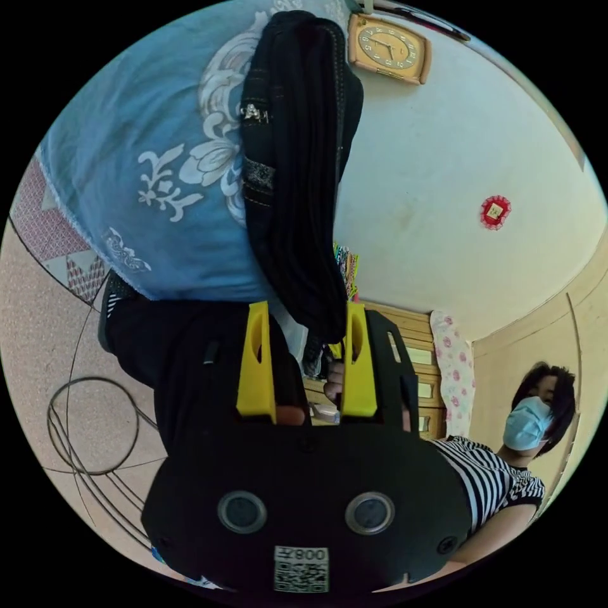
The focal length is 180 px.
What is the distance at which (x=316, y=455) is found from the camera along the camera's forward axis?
0.145 feet

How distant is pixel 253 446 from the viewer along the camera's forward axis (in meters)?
0.05

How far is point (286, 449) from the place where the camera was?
4.6 centimetres
